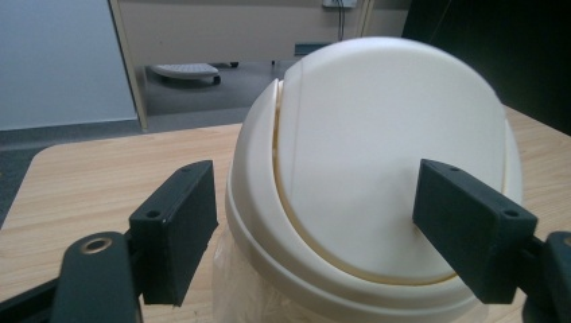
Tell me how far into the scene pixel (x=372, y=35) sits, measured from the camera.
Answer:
About 163.3cm.
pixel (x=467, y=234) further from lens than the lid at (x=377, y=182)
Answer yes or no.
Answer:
No.
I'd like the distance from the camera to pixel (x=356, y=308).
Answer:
About 10.0cm.
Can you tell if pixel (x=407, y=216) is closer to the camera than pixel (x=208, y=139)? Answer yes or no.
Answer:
Yes.
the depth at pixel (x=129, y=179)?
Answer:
About 32.3cm.
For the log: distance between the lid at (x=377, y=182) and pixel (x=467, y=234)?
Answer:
About 4.0cm.
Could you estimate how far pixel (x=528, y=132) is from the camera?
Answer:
About 51.2cm.
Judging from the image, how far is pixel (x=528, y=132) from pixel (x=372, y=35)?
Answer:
About 130.1cm.
